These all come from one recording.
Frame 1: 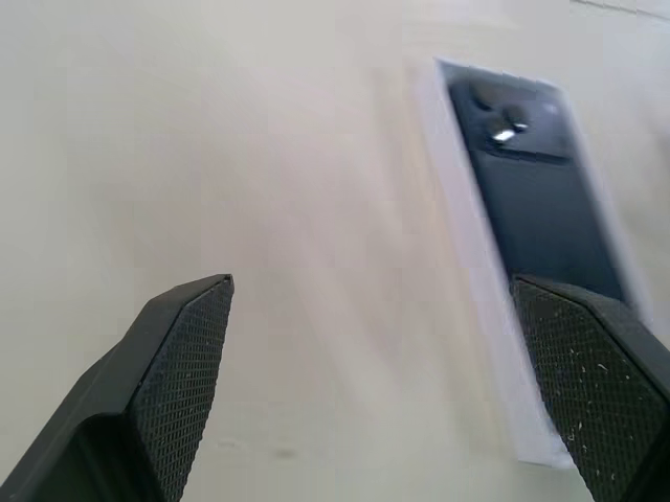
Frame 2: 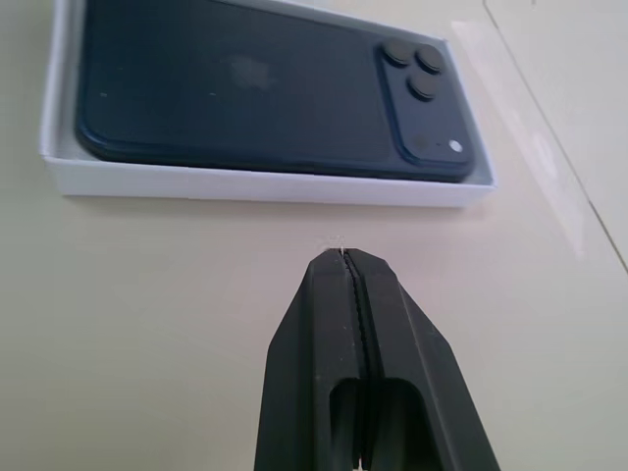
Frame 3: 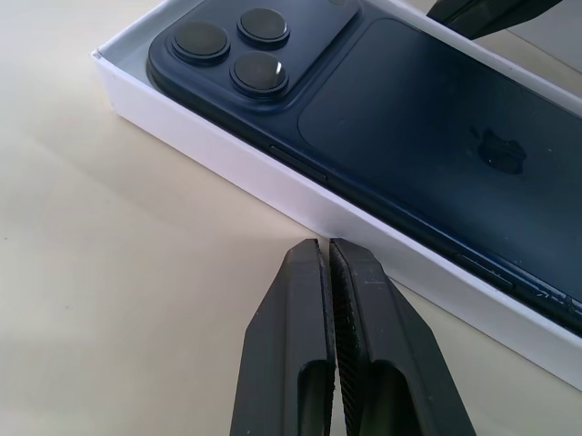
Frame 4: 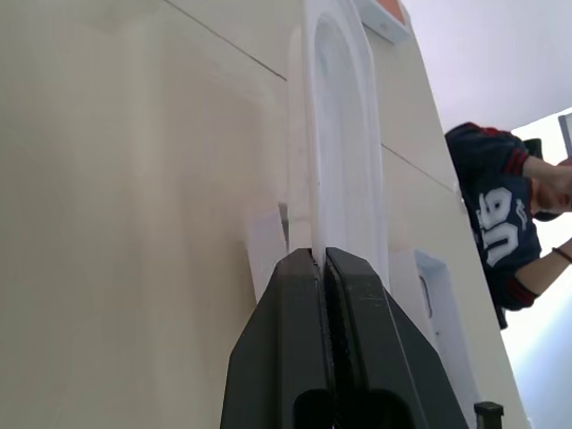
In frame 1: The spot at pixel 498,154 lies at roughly 183 millimetres from the camera.
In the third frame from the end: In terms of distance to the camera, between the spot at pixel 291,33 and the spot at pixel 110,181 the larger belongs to the spot at pixel 291,33.
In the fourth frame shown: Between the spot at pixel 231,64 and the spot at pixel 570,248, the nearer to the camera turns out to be the spot at pixel 231,64.
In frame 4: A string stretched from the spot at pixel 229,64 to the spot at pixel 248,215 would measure 96 millimetres.
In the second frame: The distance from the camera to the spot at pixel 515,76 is 255 millimetres.
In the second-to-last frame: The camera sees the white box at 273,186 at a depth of 96 millimetres.
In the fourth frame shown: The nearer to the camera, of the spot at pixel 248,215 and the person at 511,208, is the spot at pixel 248,215.
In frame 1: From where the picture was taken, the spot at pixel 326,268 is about 141 millimetres away.
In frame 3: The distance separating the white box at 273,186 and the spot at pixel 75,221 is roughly 53 millimetres.
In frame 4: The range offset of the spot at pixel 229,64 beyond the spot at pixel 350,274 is 171 millimetres.
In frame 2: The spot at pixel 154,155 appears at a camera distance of 125 millimetres.
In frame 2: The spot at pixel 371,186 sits 152 millimetres from the camera.
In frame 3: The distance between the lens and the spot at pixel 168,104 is 91 millimetres.
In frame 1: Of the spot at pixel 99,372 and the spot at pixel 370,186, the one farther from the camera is the spot at pixel 370,186.
